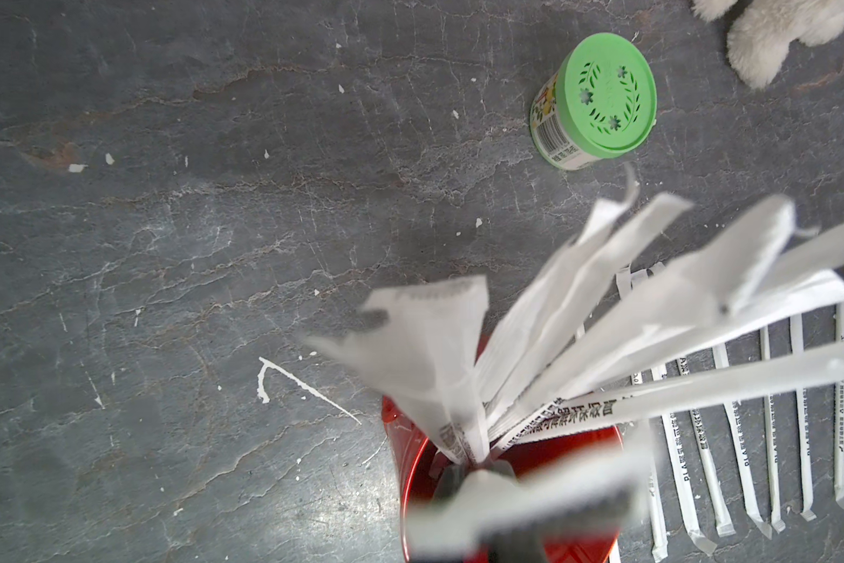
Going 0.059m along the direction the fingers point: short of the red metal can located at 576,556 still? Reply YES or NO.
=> NO.
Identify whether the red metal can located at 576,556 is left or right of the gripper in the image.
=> right
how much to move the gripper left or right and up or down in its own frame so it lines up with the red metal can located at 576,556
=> 0.042m to the right; 0.076m down.
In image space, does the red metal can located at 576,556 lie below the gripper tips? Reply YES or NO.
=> YES.
